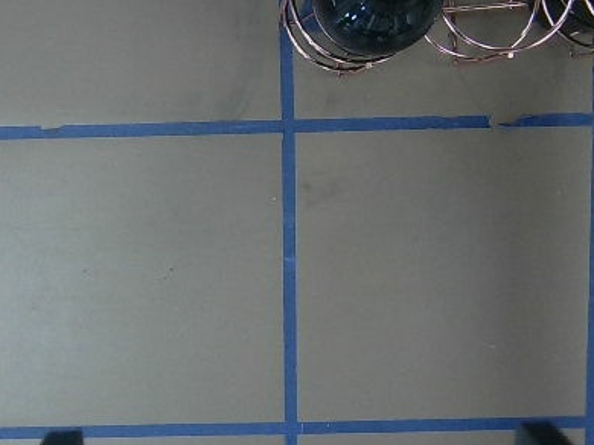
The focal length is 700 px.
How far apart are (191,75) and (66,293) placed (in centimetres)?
19.7

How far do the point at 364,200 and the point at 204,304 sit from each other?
0.489 feet

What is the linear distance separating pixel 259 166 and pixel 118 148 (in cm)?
11.0

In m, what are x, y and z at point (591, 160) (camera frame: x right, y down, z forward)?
(0.227, -0.048, 0.557)

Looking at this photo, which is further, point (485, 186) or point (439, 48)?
point (485, 186)

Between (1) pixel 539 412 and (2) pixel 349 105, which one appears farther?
(1) pixel 539 412

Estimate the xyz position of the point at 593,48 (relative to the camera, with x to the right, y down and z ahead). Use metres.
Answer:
(0.202, -0.120, 0.490)

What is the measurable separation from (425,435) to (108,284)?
0.279 meters

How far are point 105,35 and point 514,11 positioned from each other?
31.1 centimetres

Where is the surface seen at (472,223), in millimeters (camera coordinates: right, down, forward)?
(136, 0, 559)

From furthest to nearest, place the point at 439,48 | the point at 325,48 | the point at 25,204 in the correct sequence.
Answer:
the point at 25,204 > the point at 439,48 > the point at 325,48

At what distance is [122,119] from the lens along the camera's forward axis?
531 millimetres

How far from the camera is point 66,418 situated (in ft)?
1.842

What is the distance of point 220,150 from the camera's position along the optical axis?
53.9 cm

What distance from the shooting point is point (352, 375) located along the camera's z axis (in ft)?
1.872

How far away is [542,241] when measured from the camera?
1.851ft

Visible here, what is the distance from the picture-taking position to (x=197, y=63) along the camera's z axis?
52.8 centimetres

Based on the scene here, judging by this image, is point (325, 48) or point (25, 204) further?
point (25, 204)

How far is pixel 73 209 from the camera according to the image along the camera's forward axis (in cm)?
53.8

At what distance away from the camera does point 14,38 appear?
0.517 metres

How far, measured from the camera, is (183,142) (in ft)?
1.759

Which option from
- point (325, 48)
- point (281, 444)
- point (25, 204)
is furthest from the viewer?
point (281, 444)

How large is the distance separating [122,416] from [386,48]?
36.2 cm
